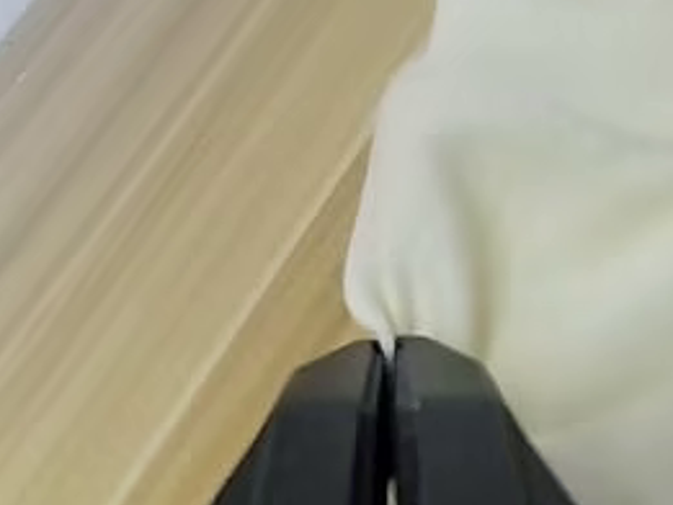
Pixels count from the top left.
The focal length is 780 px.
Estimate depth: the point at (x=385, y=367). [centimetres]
8.9 centimetres from the camera.
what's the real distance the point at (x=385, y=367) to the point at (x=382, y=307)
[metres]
The distance is about 0.021 metres.
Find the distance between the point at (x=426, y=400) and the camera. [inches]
That's 3.0 inches.
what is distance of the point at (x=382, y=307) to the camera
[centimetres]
About 10.9 centimetres.
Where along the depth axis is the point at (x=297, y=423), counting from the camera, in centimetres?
Maybe 7.5 centimetres.
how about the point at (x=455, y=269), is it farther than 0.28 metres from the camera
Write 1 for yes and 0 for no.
0
